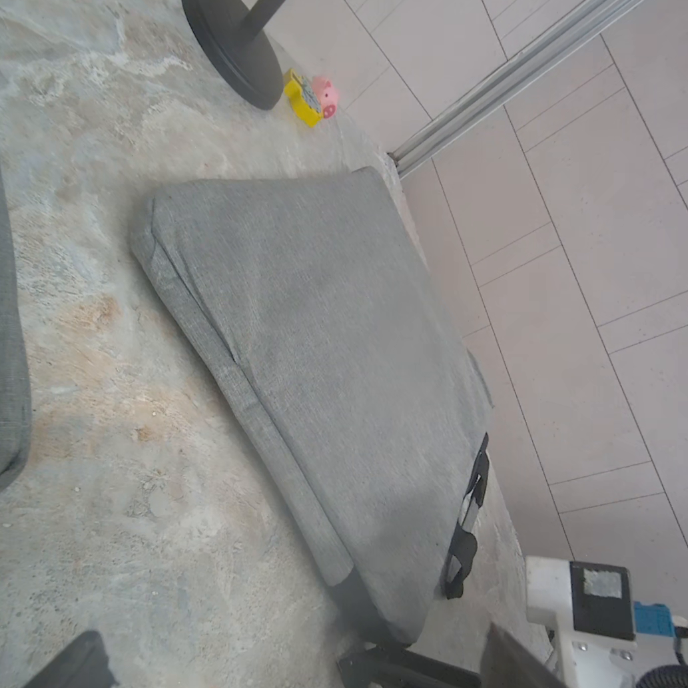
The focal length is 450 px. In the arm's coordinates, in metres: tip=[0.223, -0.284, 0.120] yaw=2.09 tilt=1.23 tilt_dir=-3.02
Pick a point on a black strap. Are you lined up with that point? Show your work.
Black strap: pixel (464, 543)
Going straight down, the gripper lands at: (64, 662)
Gap right in the picture ≈ 0.300 m
Gap up in the picture ≈ 0.092 m
Picture right, in the arm's axes = (cos(yaw), sin(yaw)) = (cos(2.09), sin(2.09)) = (-0.496, 0.868)
Picture up, in the arm's axes = (-sin(yaw), cos(yaw)) = (-0.868, -0.496)
Move = gap right × picture right + gap up × picture up = 0.300 × (-0.496, 0.868) + 0.092 × (-0.868, -0.496) = (-0.229, 0.215) m
Goal = tip + move = (0.223, -0.284) + (-0.229, 0.215) = (-0.006, -0.069) m
Length of the move = √((-0.229)² + 0.215²) = 0.314 m
Lined up (within 0.02 m)? 0.314 ≥ 0.02, so no
